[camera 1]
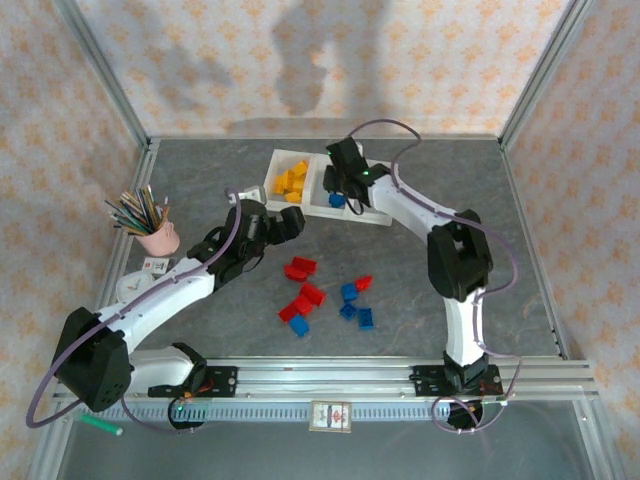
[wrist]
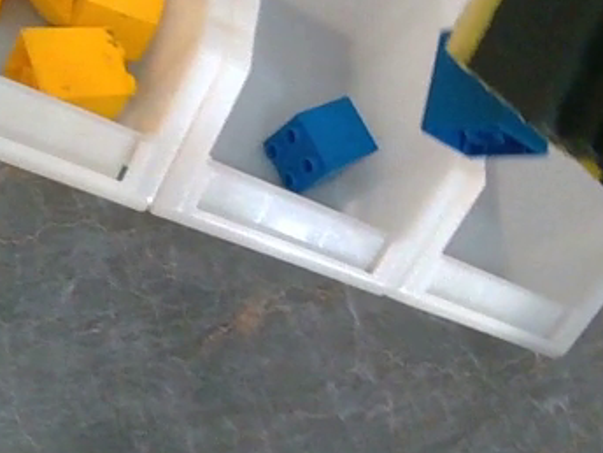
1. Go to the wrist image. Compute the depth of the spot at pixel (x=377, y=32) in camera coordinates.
approximately 39.3 cm
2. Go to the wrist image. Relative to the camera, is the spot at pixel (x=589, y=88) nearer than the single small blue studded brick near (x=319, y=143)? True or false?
true
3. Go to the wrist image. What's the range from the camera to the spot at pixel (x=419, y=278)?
approximately 32.4 cm
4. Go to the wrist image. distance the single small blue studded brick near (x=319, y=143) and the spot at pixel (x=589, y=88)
approximately 15.2 cm
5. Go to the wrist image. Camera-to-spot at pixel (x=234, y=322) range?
approximately 30.5 cm
